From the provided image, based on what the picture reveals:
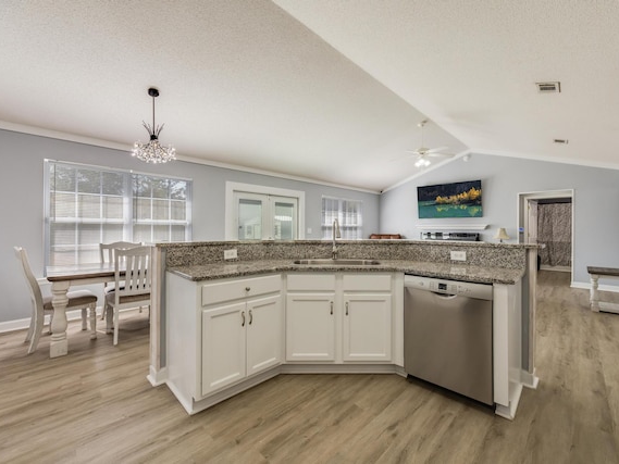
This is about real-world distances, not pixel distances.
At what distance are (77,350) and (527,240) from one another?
8738mm

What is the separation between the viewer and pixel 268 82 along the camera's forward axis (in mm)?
3223

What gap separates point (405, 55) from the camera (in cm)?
269

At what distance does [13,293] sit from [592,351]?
6.42 metres

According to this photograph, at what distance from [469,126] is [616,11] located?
3.40 metres

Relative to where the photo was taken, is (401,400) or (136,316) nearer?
(401,400)

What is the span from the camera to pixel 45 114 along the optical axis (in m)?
3.33

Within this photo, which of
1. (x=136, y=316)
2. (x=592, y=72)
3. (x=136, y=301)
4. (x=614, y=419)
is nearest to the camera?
(x=614, y=419)

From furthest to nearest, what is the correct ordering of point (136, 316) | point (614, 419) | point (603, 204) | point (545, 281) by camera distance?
point (545, 281)
point (603, 204)
point (136, 316)
point (614, 419)

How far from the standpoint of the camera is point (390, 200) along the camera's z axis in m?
8.94

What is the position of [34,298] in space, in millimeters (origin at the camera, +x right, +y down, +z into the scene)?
(-2713, 656, 2854)

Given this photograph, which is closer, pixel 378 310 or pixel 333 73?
pixel 378 310

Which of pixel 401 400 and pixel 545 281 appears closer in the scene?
pixel 401 400

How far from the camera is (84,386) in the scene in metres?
2.20

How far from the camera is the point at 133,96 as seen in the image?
3.15 m

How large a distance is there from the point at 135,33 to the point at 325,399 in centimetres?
324

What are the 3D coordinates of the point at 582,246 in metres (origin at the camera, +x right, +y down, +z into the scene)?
(5.59, 0.29, 5.55)

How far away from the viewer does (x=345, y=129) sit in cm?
469

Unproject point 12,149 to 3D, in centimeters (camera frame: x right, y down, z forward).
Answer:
(-355, -99, 347)

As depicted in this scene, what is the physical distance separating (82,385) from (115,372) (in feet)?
0.75

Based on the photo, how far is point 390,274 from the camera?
2.21 m

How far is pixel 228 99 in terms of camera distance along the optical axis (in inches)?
136

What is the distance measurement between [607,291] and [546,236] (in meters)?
3.91
